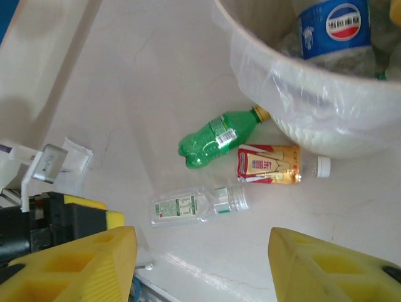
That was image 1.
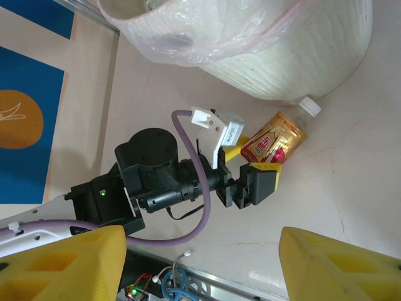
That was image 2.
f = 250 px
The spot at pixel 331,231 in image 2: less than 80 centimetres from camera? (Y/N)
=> Y
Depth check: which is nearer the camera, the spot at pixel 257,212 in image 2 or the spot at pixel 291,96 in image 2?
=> The spot at pixel 291,96 in image 2
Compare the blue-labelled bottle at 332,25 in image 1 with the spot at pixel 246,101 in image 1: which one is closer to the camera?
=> The blue-labelled bottle at 332,25 in image 1
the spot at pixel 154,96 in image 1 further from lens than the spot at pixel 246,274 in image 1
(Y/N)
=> Y
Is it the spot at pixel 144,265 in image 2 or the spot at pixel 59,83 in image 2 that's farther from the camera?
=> The spot at pixel 59,83 in image 2
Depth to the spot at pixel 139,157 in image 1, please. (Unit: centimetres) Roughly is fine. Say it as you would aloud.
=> Fifty centimetres
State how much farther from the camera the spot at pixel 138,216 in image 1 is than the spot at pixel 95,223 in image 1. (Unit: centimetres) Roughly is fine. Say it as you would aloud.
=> Twenty-one centimetres
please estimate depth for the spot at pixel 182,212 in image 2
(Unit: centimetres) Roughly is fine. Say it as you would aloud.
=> Fifty-three centimetres
